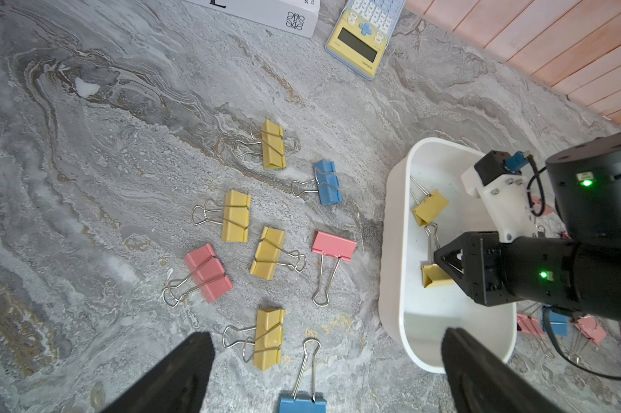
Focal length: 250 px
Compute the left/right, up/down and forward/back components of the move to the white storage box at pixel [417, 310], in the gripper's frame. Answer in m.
Right 0.117 m; down 0.176 m; forward 0.161 m

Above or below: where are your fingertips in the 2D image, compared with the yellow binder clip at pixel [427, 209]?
Below

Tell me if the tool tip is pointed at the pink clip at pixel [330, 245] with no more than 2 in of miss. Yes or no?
No

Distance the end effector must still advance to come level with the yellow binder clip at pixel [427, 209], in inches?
About 9.1 in

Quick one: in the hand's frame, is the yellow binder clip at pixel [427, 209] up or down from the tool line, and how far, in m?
Down 0.073 m

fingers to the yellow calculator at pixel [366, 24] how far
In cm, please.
About 39.4 cm

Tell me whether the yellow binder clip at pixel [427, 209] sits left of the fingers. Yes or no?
No

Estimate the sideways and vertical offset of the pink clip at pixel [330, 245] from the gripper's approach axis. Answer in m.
Right 0.003 m; down 0.087 m

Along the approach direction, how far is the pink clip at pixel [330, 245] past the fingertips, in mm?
About 172 mm

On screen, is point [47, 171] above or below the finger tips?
Above

